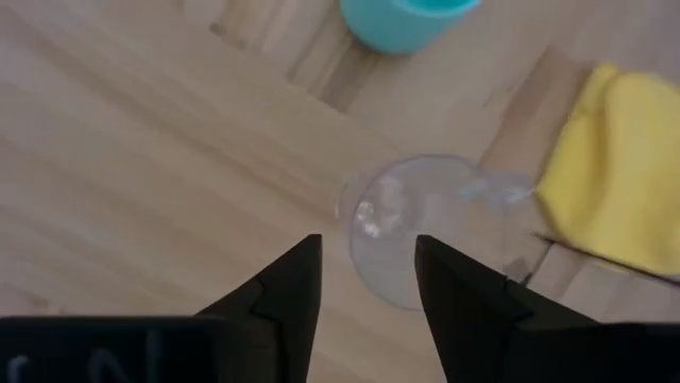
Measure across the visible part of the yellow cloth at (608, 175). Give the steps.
Physical size ≈ 15.9 cm
Edge pixels: (608, 65), (608, 256)
Apparent size = 256 − 65 = 191 px
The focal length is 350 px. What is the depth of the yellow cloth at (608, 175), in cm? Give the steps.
Depth = focal length × physical size ÷ apparent size = 350 × 15.9 ÷ 191 = 29.1 cm
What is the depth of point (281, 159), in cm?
22.5
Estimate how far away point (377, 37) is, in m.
0.233
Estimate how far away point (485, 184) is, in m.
0.295
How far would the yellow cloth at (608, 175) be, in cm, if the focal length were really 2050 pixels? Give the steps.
Depth = focal length × physical size ÷ apparent size = 2050 × 15.9 ÷ 191 = 170.7 cm
